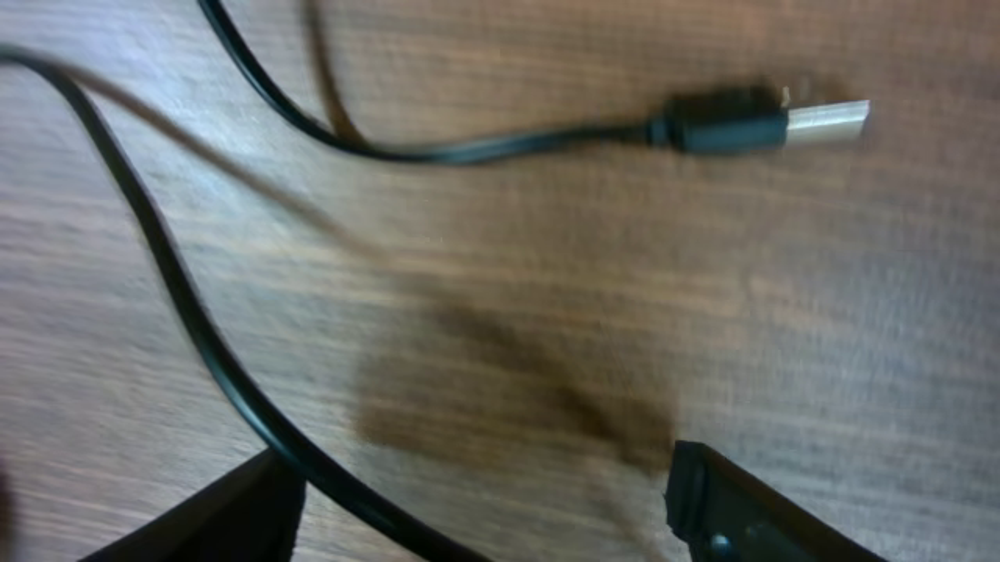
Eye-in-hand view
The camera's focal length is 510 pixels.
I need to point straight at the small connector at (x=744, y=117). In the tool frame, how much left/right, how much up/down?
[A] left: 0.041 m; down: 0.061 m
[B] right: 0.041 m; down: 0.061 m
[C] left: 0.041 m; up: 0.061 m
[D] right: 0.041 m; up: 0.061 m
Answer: D
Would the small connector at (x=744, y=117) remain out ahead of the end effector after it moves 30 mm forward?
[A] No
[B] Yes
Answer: A
